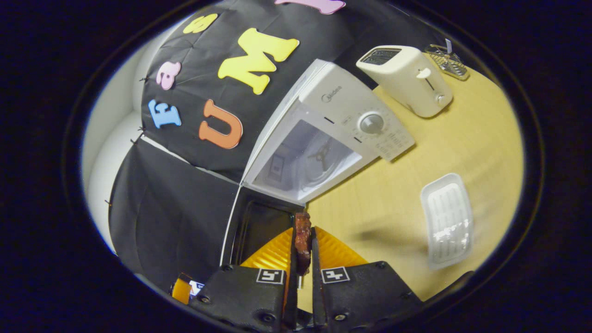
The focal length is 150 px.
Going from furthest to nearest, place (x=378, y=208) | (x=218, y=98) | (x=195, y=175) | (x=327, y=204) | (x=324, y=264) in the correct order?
(x=195, y=175)
(x=218, y=98)
(x=327, y=204)
(x=378, y=208)
(x=324, y=264)

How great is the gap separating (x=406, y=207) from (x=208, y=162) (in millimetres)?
1190

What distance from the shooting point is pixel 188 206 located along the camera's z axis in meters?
0.77

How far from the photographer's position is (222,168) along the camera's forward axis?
101.5cm

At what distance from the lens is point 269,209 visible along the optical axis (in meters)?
0.40

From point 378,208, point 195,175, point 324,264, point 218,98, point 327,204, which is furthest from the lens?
point 195,175

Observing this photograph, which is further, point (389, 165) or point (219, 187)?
point (219, 187)

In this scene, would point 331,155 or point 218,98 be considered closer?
point 331,155

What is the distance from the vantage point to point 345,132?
255 millimetres

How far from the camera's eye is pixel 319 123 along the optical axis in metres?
0.24

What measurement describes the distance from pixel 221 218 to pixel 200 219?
0.18m

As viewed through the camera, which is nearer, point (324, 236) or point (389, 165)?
point (324, 236)

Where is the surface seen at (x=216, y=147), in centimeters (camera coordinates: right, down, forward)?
(-55.3, -17.6, 87.4)

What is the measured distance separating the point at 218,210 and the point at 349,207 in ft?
2.66

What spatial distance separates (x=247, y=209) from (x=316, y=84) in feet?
1.16

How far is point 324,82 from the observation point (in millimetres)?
164

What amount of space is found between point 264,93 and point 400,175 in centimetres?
66.8

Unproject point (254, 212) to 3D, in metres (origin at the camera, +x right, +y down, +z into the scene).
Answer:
(-0.118, 0.128, 0.365)

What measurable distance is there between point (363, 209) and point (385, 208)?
5.9 cm

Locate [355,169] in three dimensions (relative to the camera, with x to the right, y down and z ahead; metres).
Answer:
(0.145, -0.003, 0.354)

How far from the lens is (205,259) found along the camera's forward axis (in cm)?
75.1

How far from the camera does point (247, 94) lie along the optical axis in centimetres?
60.3

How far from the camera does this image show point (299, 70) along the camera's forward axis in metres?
0.50
